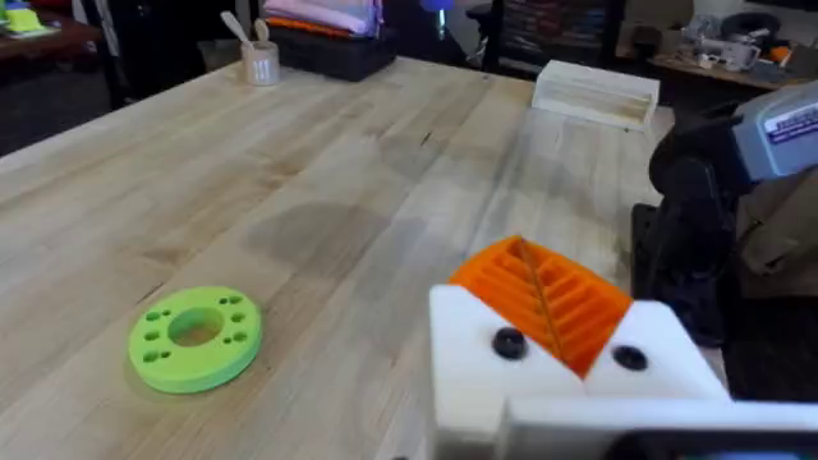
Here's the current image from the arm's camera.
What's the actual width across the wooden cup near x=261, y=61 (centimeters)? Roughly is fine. ~5 centimetres
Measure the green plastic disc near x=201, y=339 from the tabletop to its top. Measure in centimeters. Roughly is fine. ~2 centimetres
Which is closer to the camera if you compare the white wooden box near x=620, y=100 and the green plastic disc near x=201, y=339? the green plastic disc
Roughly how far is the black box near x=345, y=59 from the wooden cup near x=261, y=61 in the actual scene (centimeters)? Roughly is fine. ~14 centimetres
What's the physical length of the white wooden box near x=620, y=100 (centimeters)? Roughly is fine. ~19 centimetres
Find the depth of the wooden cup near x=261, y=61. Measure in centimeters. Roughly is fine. ~75 centimetres
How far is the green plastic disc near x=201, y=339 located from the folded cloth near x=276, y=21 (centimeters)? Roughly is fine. ~67 centimetres
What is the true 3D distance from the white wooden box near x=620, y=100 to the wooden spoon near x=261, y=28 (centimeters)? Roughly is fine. ~59 centimetres
